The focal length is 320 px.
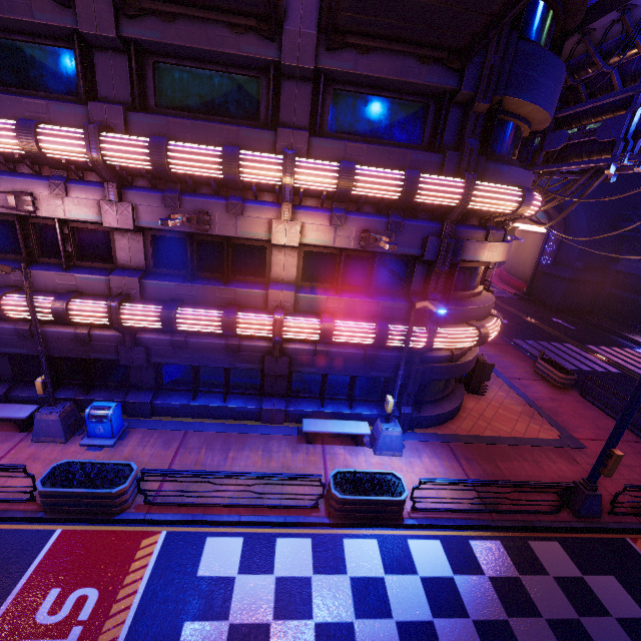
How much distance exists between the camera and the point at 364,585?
7.81 metres

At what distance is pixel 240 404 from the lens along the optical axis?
40.9 ft

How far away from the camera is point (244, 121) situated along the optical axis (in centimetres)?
945

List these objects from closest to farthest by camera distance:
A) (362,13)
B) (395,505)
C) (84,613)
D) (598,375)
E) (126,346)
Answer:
(84,613), (362,13), (395,505), (126,346), (598,375)

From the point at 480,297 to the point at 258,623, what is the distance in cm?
1216

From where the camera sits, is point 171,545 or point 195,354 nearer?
point 171,545

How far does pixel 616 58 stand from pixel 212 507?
20150mm

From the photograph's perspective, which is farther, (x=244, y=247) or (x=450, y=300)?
(x=450, y=300)

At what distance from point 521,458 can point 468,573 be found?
575 centimetres

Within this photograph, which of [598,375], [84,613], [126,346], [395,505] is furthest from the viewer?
[598,375]

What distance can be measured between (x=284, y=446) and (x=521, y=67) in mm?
13778

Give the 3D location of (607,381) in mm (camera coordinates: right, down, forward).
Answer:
(17990, 3799, 20094)

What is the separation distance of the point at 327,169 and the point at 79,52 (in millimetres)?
7076

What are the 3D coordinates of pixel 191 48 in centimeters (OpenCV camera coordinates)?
(-337, -713, 840)

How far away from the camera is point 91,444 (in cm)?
1053

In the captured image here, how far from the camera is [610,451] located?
958cm

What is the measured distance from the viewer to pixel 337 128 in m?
9.82

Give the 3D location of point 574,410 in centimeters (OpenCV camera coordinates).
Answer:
(1272, 449, 1606)

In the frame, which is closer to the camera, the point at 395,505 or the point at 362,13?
the point at 362,13

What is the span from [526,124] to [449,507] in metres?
12.6

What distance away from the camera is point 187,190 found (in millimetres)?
9664

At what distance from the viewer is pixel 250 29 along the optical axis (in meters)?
8.26

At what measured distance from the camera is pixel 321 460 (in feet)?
36.6
